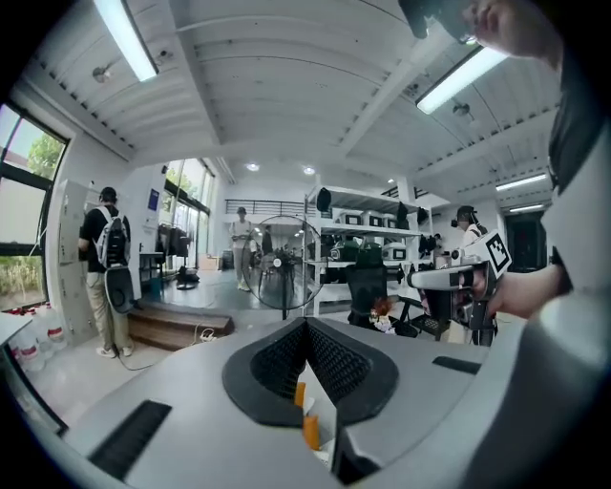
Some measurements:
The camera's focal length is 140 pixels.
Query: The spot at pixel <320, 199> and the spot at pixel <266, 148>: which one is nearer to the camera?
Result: The spot at pixel <320, 199>
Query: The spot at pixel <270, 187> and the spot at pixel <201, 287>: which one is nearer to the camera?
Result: The spot at pixel <201, 287>
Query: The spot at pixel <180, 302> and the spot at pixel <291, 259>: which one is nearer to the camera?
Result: The spot at pixel <291, 259>
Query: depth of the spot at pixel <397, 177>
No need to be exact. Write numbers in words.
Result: Two hundred forty-nine centimetres
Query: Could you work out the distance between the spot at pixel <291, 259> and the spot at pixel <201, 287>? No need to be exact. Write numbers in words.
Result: Two hundred eighty-seven centimetres
